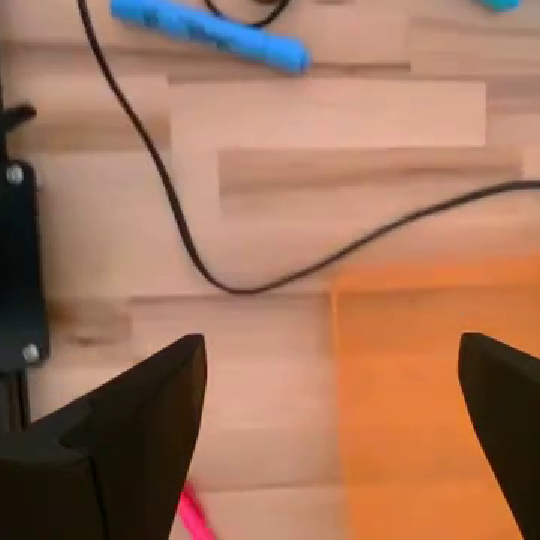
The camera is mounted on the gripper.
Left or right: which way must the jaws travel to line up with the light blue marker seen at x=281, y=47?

Left.

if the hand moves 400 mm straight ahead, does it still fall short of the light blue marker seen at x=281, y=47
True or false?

False.

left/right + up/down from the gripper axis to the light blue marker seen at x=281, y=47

Left 18 mm and up 85 mm.

